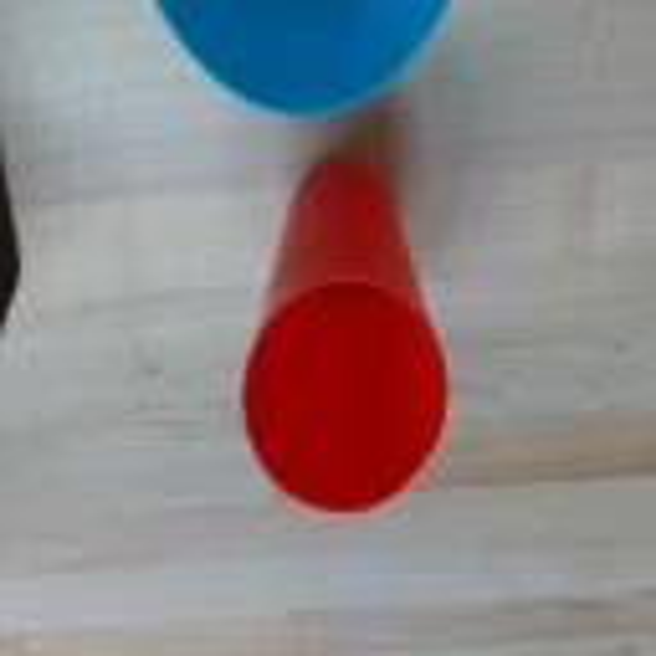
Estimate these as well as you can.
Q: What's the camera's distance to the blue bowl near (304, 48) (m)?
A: 0.227 metres
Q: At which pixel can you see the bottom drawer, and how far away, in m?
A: I can't see the bottom drawer here.
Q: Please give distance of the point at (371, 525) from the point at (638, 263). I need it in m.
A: 0.175 metres
